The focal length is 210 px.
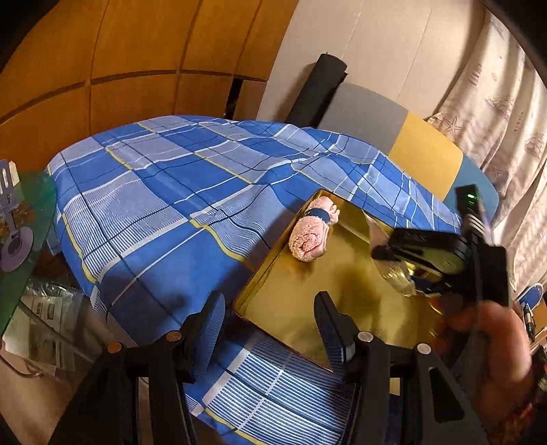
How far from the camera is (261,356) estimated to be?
6.78 inches

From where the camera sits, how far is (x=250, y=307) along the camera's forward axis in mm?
210

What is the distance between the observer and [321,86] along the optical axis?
35.48 inches

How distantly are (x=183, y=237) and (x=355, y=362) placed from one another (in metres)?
0.23

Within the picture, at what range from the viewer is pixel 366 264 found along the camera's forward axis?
31.3cm

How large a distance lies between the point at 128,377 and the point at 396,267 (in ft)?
0.86

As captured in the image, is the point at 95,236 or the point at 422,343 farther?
the point at 95,236

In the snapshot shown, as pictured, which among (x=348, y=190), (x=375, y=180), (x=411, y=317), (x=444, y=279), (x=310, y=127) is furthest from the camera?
(x=310, y=127)

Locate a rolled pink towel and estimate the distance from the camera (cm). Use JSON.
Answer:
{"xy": [313, 233], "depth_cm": 25.8}

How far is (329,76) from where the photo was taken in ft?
2.83

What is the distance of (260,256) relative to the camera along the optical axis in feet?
0.87

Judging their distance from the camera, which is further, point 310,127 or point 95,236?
point 310,127

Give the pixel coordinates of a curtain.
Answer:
[506,120]

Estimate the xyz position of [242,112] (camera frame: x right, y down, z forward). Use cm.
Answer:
(-15.9, -78.3, 113.0)

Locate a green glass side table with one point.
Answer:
[43,196]

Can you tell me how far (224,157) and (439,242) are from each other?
432 millimetres

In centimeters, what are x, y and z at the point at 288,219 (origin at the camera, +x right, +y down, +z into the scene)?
(3.2, -3.2, 34.0)

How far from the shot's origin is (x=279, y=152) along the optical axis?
1.791ft

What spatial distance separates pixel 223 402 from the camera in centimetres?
13.6

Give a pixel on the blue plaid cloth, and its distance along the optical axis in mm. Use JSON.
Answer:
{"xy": [154, 205], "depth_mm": 272}

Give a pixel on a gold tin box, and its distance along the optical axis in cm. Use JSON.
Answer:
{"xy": [308, 301], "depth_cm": 23.5}

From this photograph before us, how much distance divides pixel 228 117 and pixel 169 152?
850 millimetres
